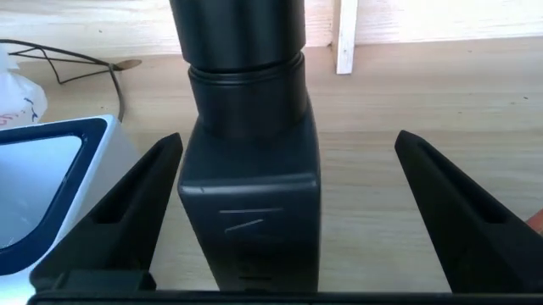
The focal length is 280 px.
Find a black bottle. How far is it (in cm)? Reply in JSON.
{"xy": [250, 169], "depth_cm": 6.6}
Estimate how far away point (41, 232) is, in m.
0.12
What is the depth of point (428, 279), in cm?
14.3
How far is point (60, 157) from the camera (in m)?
0.15
